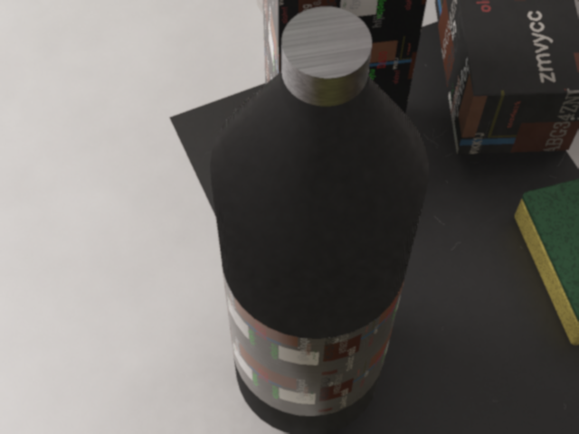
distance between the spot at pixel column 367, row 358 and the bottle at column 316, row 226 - 5.8 inches.
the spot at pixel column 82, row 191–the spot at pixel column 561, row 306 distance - 12.5 inches.
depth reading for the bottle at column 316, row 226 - 14.5 inches.
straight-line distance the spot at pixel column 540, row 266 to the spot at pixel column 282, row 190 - 12.3 inches.
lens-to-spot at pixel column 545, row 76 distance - 24.5 inches.
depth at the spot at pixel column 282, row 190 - 14.3 inches.
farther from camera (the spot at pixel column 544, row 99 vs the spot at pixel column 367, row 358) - The spot at pixel column 544, row 99.
